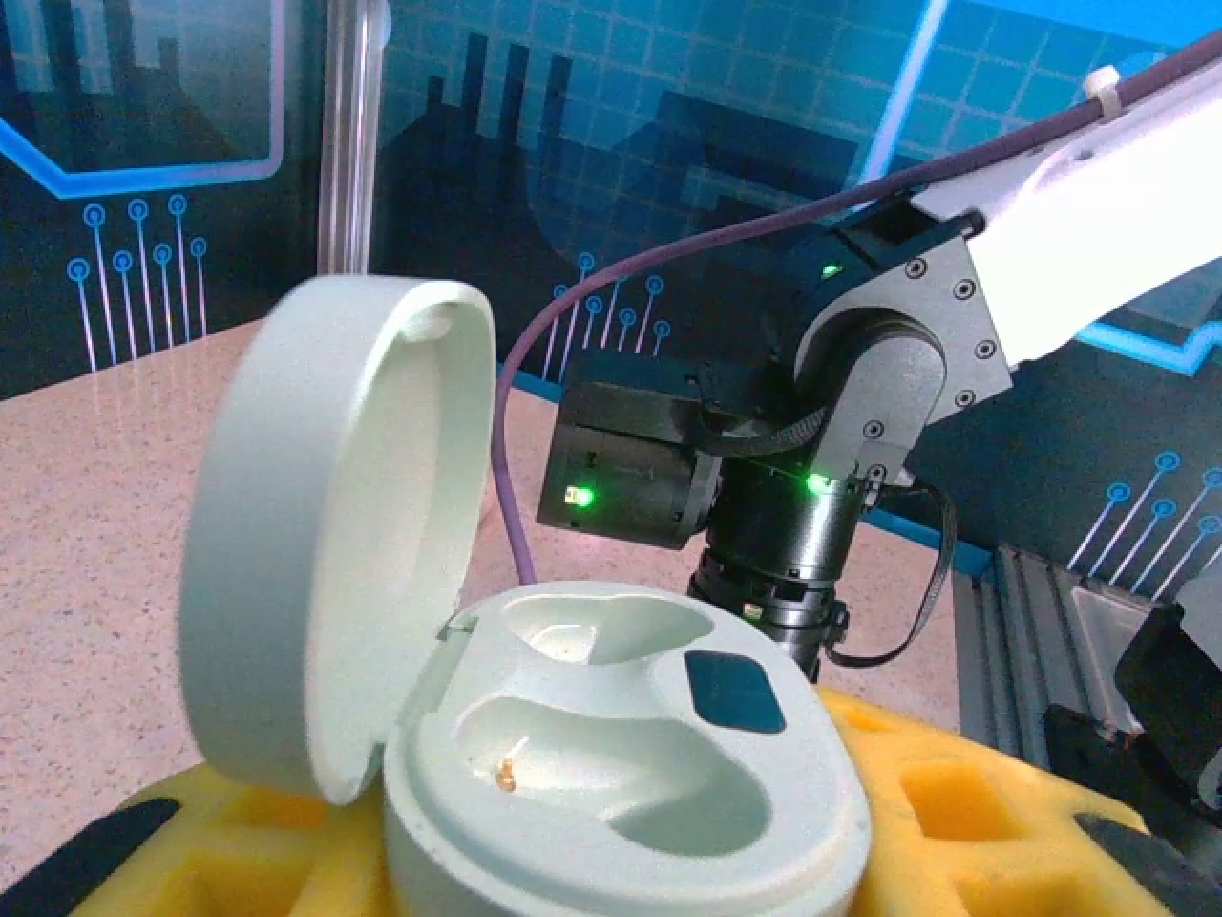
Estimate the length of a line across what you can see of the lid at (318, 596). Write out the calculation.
Actual size ≈ 4.2 cm
Edges: (280, 788), (382, 277)
Apparent size = √((382 - 280)² + (788 - 277)²) = 521 px
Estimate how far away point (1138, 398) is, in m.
0.595
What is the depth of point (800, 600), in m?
0.283
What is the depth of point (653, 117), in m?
0.652
